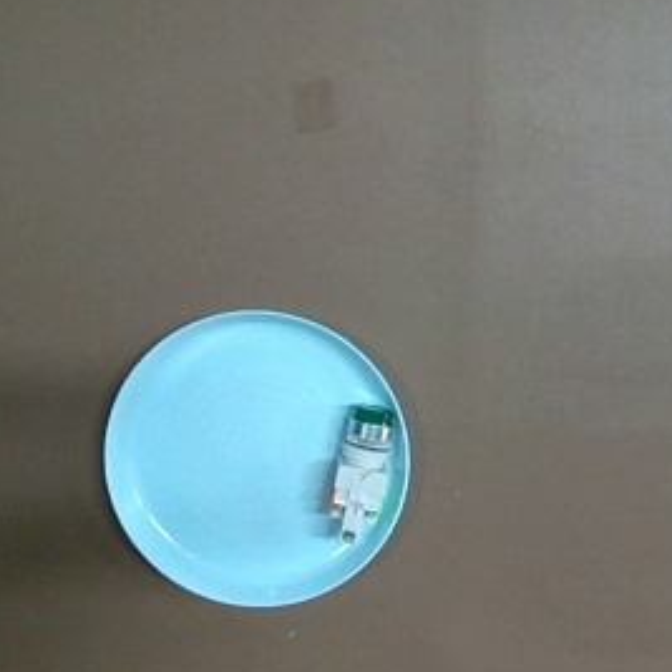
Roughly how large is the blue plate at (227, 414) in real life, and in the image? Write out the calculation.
True size ≈ 18.5 cm
Edges: (104, 458), (408, 458)
Size in the image = 408 - 104 = 304 px
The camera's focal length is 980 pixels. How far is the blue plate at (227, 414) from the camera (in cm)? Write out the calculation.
Depth = focal length · true size / size in the image = 980 · 18.5 / 304 = 59.6 cm
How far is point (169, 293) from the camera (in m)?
0.59
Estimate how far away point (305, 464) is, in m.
0.60
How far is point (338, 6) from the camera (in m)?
0.57
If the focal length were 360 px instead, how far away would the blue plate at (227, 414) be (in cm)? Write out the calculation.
Depth = focal length · true size / size in the image = 360 · 18.5 / 304 = 21.9 cm
